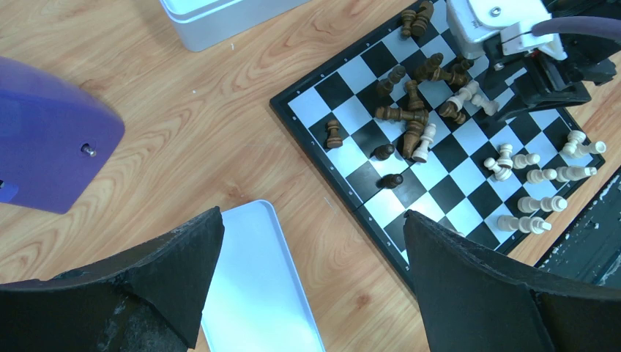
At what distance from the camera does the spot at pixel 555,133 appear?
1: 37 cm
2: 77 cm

1: 37 cm

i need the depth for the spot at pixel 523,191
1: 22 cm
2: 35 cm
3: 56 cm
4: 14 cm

2: 35 cm

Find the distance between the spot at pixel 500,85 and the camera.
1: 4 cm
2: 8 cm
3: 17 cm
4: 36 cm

4: 36 cm

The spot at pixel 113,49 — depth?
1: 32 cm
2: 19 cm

1: 32 cm

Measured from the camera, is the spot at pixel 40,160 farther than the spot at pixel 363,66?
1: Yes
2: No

2: No

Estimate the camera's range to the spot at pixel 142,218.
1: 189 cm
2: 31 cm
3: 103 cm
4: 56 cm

2: 31 cm

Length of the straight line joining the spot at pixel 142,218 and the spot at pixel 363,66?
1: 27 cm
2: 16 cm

1: 27 cm

